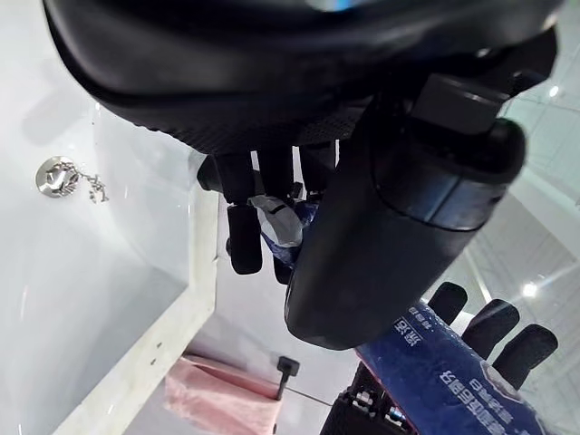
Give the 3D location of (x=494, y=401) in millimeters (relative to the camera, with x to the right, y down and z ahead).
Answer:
(53, 48, 76)

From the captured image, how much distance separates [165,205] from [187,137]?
417mm

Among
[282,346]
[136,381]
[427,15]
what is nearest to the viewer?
[427,15]

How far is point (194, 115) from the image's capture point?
0.06m

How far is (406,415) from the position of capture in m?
0.09

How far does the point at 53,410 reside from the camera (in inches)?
12.65

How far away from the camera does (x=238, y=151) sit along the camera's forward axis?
0.09 meters

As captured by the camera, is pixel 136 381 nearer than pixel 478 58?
No

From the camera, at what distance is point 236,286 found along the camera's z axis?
637mm

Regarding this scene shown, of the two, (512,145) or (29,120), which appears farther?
(29,120)

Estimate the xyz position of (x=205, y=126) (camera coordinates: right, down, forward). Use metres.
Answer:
(-0.024, -0.025, 0.066)

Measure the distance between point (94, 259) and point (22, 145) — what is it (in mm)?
190

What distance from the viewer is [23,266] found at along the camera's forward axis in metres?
0.35

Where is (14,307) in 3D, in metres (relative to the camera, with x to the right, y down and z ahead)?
(-0.361, 0.097, 0.337)

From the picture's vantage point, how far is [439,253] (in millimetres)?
49

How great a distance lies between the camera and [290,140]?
79 millimetres

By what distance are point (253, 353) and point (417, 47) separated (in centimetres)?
78.1

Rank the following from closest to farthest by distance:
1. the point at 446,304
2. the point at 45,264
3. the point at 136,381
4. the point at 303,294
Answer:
1. the point at 303,294
2. the point at 446,304
3. the point at 45,264
4. the point at 136,381

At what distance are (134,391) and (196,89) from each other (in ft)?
1.90

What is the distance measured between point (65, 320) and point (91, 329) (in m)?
0.04

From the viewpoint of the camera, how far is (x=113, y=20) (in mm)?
41

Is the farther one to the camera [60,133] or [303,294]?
[60,133]

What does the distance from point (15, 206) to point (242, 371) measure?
63.5 centimetres
